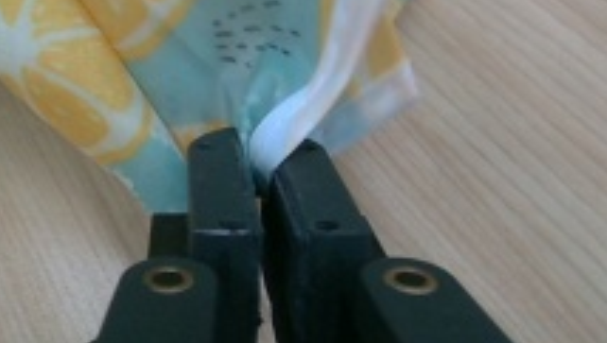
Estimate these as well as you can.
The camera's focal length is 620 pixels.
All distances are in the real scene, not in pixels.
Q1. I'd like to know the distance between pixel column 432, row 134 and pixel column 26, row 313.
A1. A straight line from pixel column 432, row 134 to pixel column 26, row 313 would be 9.6 centimetres long.

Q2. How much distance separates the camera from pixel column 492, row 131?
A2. Measured from the camera, pixel column 492, row 131 is 15.3 centimetres away.

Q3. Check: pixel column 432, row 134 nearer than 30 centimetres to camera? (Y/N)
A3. Y.

